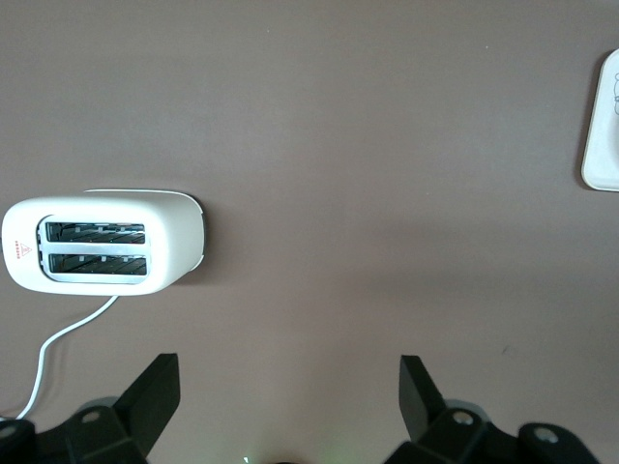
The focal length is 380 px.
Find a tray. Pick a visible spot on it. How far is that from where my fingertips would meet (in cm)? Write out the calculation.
Where the fingertips would meet: pixel (289, 377), depth ≈ 16.4 cm
Tray: pixel (601, 146), depth ≈ 60.1 cm
Ahead = object depth - fingertip depth = 60.1 - 16.4 = 43.7 cm
Right of the fingertips ≈ 47.7 cm
Down from the fingertips ≈ -20.8 cm
Straight-line distance = √(ahead² + right² + down²) = √(43.7² + 47.7² + (-20.8)²) = 68.0 cm
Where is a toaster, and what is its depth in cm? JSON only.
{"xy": [102, 244], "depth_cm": 49.7}
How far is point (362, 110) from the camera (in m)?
0.605
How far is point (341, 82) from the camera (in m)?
0.598
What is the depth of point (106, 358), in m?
0.676
